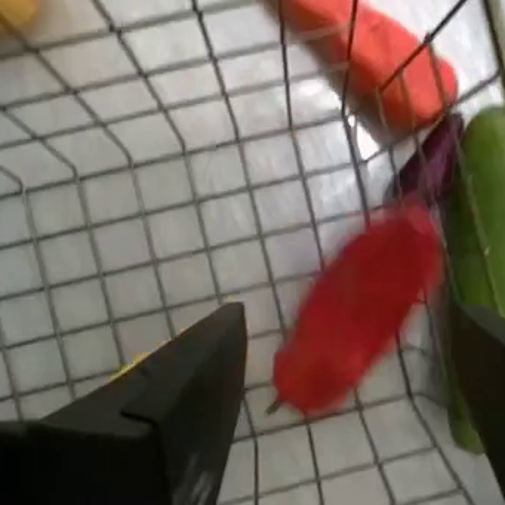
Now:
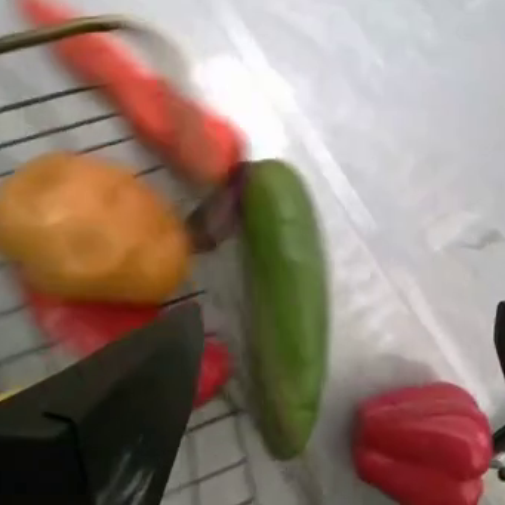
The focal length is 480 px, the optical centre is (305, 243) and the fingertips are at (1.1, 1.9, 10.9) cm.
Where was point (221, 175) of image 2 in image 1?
[436, 119]
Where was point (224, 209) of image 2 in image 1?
[438, 156]
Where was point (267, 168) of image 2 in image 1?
[494, 110]
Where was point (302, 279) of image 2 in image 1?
out of view
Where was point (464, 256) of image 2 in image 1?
out of view
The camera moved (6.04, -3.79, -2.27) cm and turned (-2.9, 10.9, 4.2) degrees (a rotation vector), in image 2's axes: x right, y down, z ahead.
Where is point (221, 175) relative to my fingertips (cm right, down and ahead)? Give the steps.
Same point in image 1: (436, 119)
Lens distortion: small
Without the rotation = (436, 119) rotated by (2.9, -10.9, -4.2) degrees = (333, 91)
Parallax in x = 333 − 221 = 112 px
Pixels from centre = 333 − 305 = 28 px
Depth = (focal length × move right − pixels from centre × move ahead) / parallax = (480 × 6.04 − 28 × (-2.27)) / 112 = (2899.2 − (-63.56)) / 112 = 2962.76 / 112 = 26.5 cm
Right of the camera = (x − centre x) × depth / focal length = (221 − 305) × 26.5 / 480 = -4.6 cm
Down from the camera = (y − centre y) × depth / focal length = (175 − 243) × 26.5 / 480 = -3.8 cm
From the fingertips = (right, down, depth) − fingertips = (-4.6, -3.8, 26.5) − (1.1, 1.9, 10.9) = (-5.7, -5.7, 15.6) cm
Between the fingers? no
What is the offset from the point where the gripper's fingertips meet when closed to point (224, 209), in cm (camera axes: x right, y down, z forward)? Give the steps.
Same point in image 1: (438, 156)
Lens distortion: small
Without the rotation = (438, 156) rotated by (2.9, -10.9, -4.2) degrees = (337, 128)
Parallax in x = 337 − 224 = 113 px
Pixels from centre = 337 − 305 = 32 px
Depth = (focal length × move right − pixels from centre × move ahead) / parallax = (480 × 6.04 − 32 × (-2.27)) / 113 = (2899.2 − (-72.64)) / 113 = 2971.84 / 113 = 26.3 cm
Right of the camera = (x − centre x) × depth / focal length = (224 − 305) × 26.3 / 480 = -4.4 cm
Down from the camera = (y − centre y) × depth / focal length = (209 − 243) × 26.3 / 480 = -1.9 cm
From the fingertips = (right, down, depth) − fingertips = (-4.4, -1.9, 26.3) − (1.1, 1.9, 10.9) = (-5.5, -3.8, 15.4) cm
Between the fingers? no
